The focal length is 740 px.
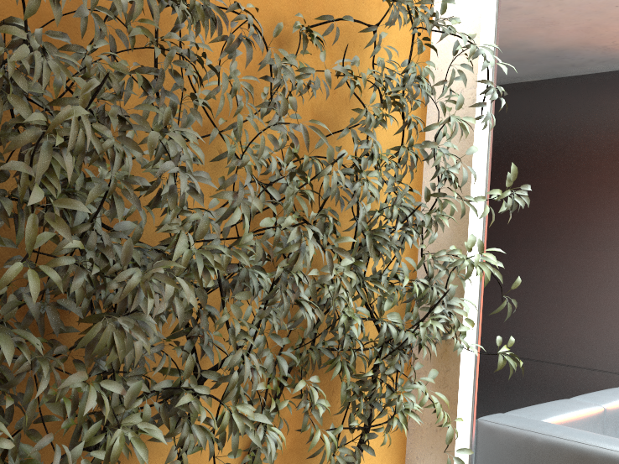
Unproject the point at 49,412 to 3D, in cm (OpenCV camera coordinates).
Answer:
(-74, 51, 208)

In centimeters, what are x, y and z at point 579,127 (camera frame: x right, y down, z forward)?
(222, -86, 619)

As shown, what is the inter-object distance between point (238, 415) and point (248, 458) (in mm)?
301

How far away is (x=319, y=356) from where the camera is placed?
2781 mm

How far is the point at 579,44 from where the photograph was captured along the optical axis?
17.6ft

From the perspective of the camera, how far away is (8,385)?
1553 millimetres

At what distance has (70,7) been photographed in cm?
210

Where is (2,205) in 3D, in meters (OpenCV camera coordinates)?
(-0.70, -0.06, 1.69)

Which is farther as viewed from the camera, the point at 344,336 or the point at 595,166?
the point at 595,166

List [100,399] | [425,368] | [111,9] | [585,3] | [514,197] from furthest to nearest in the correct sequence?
[585,3]
[425,368]
[514,197]
[111,9]
[100,399]

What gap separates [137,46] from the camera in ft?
7.41

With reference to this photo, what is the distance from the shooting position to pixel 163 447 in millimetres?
2368

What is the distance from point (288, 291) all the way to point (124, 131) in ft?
2.05

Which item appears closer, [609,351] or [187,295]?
[187,295]

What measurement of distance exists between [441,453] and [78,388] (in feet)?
6.19

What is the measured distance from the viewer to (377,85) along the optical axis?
282cm

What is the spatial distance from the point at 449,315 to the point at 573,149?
12.6ft

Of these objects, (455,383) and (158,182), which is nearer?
(158,182)

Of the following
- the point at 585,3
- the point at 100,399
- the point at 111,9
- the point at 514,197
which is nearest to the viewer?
the point at 100,399

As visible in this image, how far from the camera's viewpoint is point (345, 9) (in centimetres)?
294

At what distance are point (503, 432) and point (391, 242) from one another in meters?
1.38

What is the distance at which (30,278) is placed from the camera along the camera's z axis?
1.50 m

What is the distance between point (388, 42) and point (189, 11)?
1.30 meters
